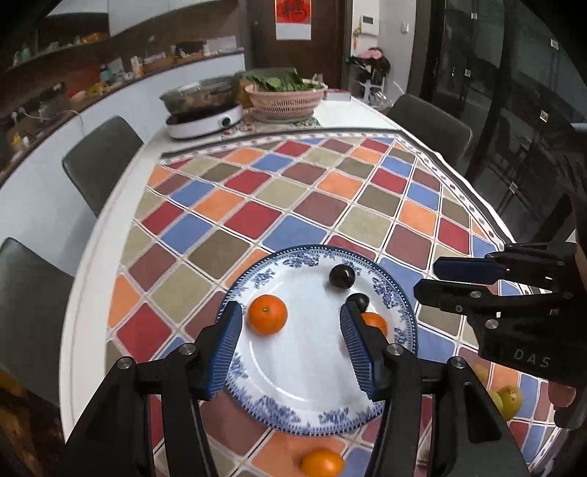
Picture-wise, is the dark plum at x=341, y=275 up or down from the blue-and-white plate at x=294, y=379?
up
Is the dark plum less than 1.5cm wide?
no
